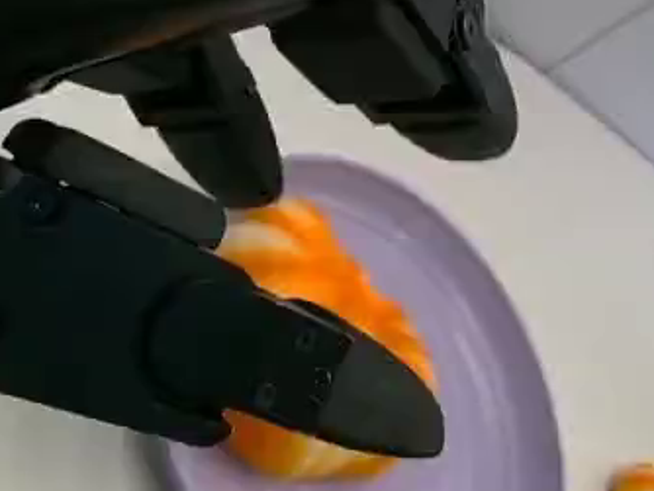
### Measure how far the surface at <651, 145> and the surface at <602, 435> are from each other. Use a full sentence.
The surface at <602, 435> lies at a distance from the surface at <651, 145> of about 29.8 cm.

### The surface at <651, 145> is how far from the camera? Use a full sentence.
The surface at <651, 145> sits 62.3 cm from the camera.

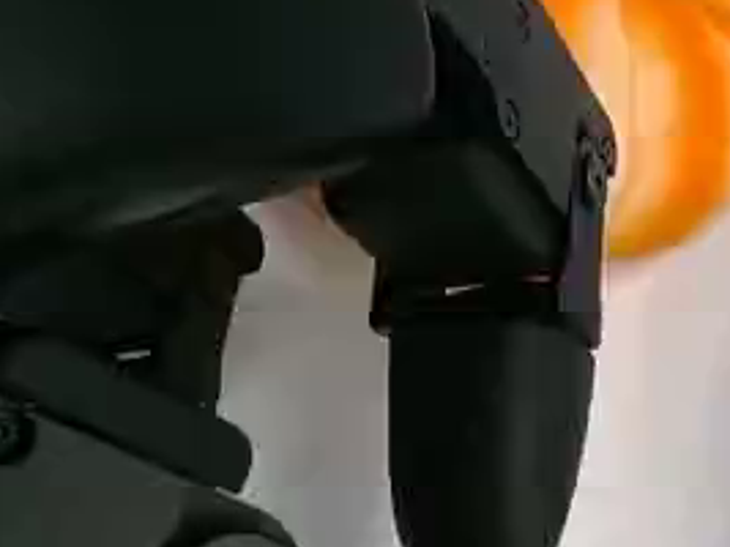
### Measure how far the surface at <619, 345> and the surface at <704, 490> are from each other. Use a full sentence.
The surface at <704, 490> lies at a distance from the surface at <619, 345> of about 3.4 cm.

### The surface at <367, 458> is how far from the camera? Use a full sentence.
The surface at <367, 458> sits 19.5 cm from the camera.

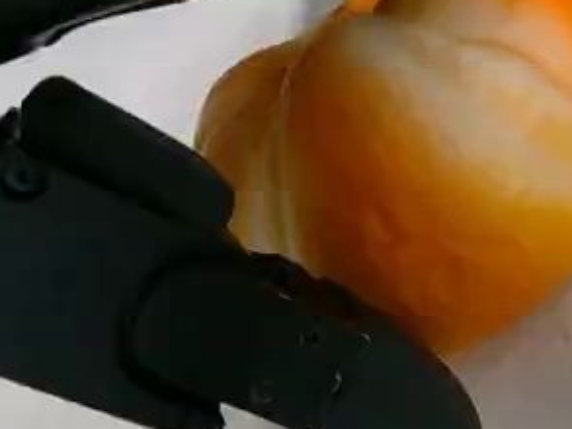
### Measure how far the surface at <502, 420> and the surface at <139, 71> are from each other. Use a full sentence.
The surface at <139, 71> lies at a distance from the surface at <502, 420> of about 19.8 cm.

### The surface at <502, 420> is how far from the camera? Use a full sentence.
The surface at <502, 420> sits 13.8 cm from the camera.

